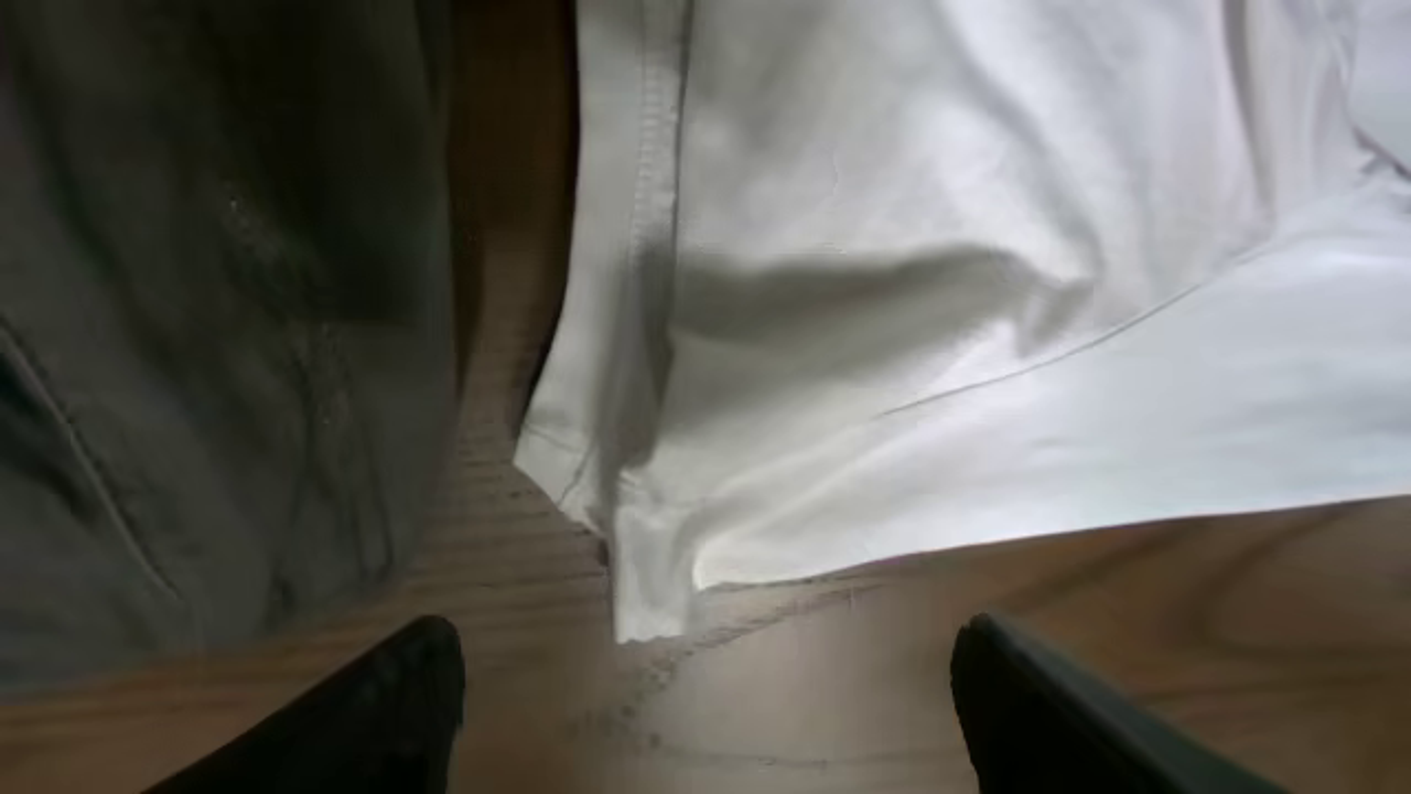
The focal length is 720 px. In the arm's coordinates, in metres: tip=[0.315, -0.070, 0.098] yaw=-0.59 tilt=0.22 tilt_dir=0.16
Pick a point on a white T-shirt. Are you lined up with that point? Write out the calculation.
White T-shirt: pixel (986, 301)
Spot straight below the gripper: (642, 405)
Error right in the picture ≈ 0.096 m
Error up in the picture ≈ 0.028 m
Picture right, in the arm's axes = (cos(yaw), sin(yaw)) = (cos(-0.59), sin(-0.59)) = (0.831, -0.556)
Picture up, in the arm's axes = (-sin(yaw), cos(yaw)) = (0.556, 0.831)
Move = error right × picture right + error up × picture up = 0.096 × (0.831, -0.556) + 0.028 × (0.556, 0.831) = (0.095, -0.030) m
Goal = tip + move = (0.315, -0.070) + (0.095, -0.030) = (0.410, -0.100) m
Distance to move = √(0.095² + (-0.030)²) = 0.100 m
Lined up (within 0.02 m)? 0.100 ≥ 0.02, so no
